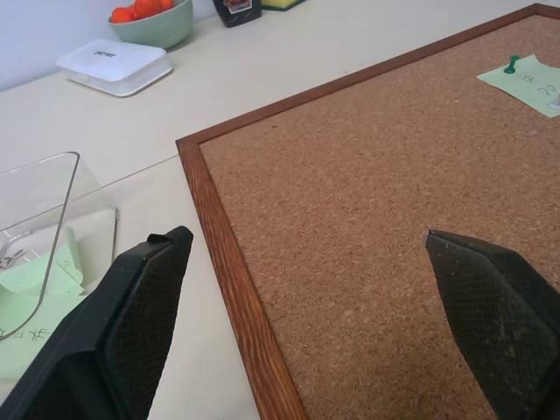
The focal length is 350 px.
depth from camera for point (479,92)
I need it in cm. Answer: 26.5 cm.
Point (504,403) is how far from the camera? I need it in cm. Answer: 6.7 cm.
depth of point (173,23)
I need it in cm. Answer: 49.8 cm.
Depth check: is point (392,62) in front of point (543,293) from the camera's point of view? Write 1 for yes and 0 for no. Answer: 0
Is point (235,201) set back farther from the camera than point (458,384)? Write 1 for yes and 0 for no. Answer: 1
